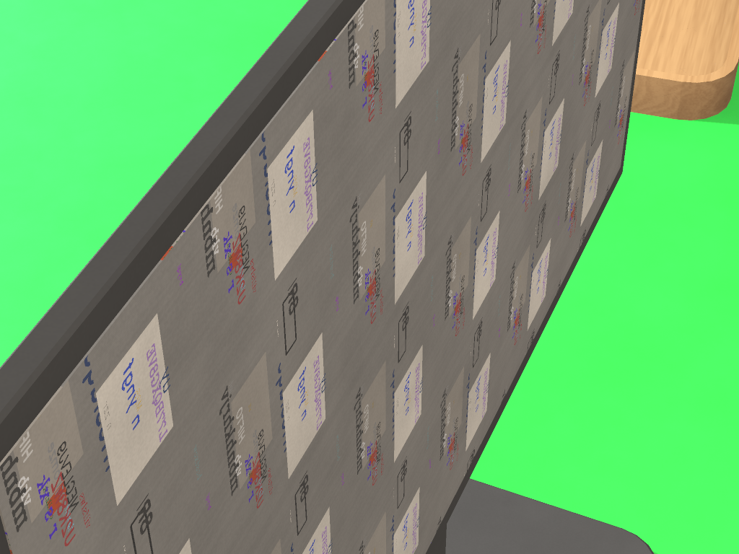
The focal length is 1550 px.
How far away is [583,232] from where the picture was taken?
76.6 centimetres

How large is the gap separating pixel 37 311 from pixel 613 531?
362mm

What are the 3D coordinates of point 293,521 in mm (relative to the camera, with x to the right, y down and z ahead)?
(-22, 72, 457)

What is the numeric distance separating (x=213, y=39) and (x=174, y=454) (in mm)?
793

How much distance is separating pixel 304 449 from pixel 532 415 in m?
0.419

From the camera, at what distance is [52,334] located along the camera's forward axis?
0.296m

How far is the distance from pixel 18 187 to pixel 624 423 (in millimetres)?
419

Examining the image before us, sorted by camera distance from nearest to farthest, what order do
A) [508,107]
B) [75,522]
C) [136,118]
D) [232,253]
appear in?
1. [75,522]
2. [232,253]
3. [508,107]
4. [136,118]

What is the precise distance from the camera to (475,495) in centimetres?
79.9

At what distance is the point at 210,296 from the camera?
353mm

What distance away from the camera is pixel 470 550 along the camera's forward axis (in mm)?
774

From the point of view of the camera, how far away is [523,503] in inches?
31.29

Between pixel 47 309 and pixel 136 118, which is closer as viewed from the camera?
pixel 47 309

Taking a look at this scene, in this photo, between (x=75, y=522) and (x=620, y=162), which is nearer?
(x=75, y=522)

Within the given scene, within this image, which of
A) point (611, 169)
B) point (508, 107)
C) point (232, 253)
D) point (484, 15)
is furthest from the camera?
point (611, 169)

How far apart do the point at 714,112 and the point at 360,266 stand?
2.135ft

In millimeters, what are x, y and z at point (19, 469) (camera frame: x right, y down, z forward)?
(-66, 36, 291)

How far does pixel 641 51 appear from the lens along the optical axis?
1.099 metres

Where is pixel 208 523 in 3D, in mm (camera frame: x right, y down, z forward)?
(-41, 62, 391)

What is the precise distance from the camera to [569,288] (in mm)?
926

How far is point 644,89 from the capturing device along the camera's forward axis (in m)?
1.037

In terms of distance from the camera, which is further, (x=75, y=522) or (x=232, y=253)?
(x=232, y=253)

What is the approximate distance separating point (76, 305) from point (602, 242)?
685mm
